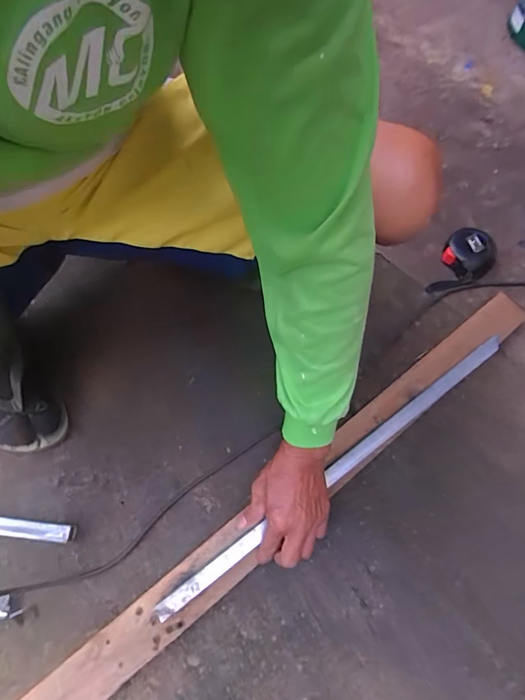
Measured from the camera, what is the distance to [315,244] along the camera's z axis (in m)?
0.31

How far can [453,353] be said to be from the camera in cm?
63.6

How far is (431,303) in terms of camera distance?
2.237ft

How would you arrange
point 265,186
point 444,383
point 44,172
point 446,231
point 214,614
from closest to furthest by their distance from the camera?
point 265,186 < point 44,172 < point 214,614 < point 444,383 < point 446,231

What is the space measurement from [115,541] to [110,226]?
39.6 centimetres

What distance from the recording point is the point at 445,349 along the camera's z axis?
2.097 feet

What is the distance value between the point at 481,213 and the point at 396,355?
46.3cm

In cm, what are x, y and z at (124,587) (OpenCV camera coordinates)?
(-17.3, 29.9, 51.7)

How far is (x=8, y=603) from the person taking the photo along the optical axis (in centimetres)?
49.6

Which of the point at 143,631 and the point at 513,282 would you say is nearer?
the point at 143,631

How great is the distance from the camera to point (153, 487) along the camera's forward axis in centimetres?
56.2

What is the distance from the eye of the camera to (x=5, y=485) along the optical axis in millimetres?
562

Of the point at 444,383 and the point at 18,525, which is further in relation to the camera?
the point at 444,383

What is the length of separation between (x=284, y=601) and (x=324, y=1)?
22.69 inches

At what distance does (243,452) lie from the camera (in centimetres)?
58.1

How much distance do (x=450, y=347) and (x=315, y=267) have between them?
40.9 cm

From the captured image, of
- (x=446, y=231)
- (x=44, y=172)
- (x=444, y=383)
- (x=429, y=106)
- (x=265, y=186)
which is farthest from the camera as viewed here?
(x=429, y=106)

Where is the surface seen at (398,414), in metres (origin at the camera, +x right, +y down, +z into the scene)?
(0.196, 0.092, 0.578)

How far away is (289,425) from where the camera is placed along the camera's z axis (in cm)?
45.6

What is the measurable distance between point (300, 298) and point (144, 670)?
0.47 m

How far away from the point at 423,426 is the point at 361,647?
299 mm

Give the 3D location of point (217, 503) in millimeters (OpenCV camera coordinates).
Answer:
(-61, 209, 554)

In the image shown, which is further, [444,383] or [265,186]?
[444,383]
